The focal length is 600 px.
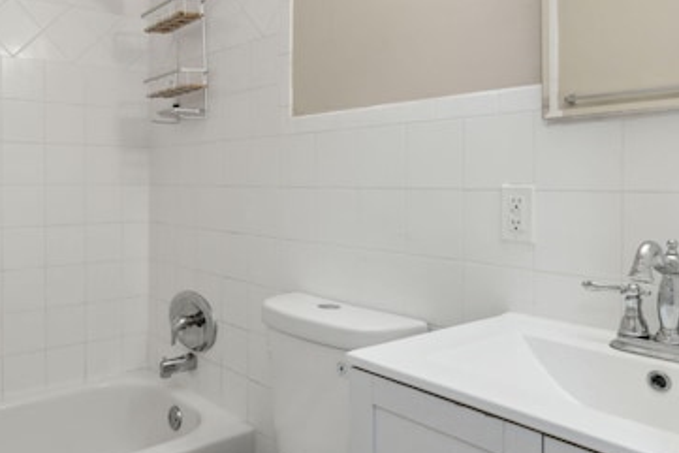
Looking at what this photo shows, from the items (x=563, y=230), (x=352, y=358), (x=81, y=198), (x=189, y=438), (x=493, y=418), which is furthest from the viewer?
(x=81, y=198)

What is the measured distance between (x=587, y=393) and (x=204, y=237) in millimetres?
1389

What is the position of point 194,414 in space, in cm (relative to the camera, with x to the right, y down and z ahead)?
(-49, 63, 203)

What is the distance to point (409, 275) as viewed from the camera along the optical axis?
149 cm

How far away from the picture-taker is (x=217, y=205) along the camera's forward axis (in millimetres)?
2062

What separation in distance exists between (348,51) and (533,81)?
1.70 ft

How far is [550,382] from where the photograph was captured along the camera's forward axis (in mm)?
1120

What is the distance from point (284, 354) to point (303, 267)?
0.97 ft

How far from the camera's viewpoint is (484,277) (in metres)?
1.35

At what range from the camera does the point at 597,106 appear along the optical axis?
1168 mm

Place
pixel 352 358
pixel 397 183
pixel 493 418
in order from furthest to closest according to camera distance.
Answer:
pixel 397 183
pixel 352 358
pixel 493 418

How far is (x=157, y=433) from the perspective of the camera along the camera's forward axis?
87.3 inches

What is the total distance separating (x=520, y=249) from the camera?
129 cm

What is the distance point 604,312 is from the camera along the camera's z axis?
46.8 inches

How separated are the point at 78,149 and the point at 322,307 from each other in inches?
49.5

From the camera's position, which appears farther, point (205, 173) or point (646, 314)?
point (205, 173)

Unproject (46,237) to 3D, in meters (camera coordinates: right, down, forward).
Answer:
(-1.10, 0.04, 2.13)

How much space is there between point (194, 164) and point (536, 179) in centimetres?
129

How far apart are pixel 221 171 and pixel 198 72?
1.21 feet

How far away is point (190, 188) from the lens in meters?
2.18

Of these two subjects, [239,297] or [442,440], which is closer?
[442,440]

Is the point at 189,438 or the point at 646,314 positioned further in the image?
the point at 189,438

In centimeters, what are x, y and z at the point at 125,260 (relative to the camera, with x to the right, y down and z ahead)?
(-87, 14, 237)
